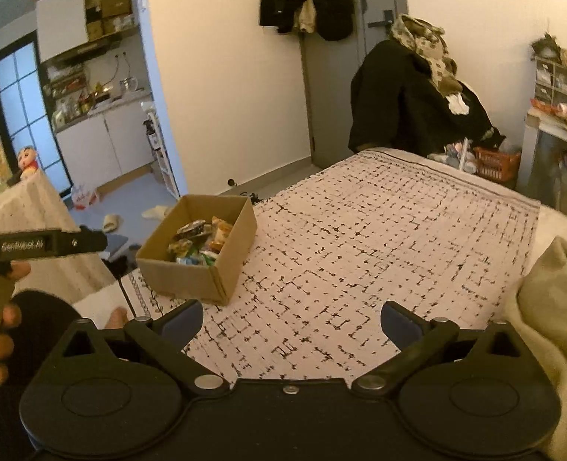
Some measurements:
Distance of the bedspread at <376, 250> relative to the point at <263, 360>? (in m)
=> ~0.279m
Is the bedspread at <376, 250> out past 0.7m from the camera? Write 1 for yes and 0 for no.
=> 0
I need to know: is the point at <190, 295> nearer the camera than the point at <265, 122> is? Write 1 for yes and 0 for no.
=> 1
What's the depth to the point at <263, 360>? (in m)
=> ~0.343m
Compute the norm of the vector from the point at <172, 113> to the point at <265, 122>. (in m)
=> ~0.591m
